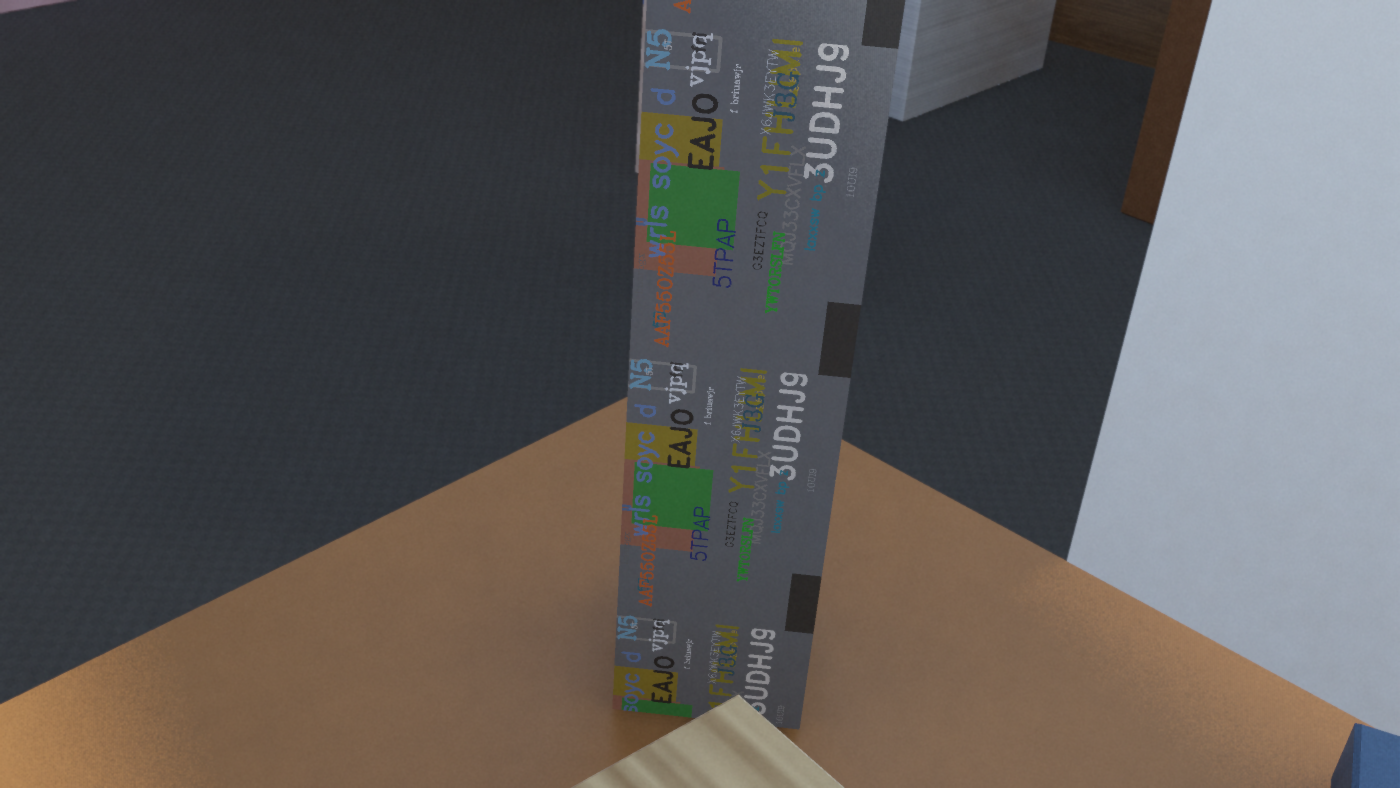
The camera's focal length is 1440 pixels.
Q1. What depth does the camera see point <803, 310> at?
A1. 25.0 cm

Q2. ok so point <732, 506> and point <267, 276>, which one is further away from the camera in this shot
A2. Point <267, 276>

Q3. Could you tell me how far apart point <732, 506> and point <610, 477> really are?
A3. 10.7 cm

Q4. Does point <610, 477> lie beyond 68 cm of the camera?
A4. No

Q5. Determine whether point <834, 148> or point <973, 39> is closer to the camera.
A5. Point <834, 148>

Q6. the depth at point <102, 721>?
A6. 29.3 cm

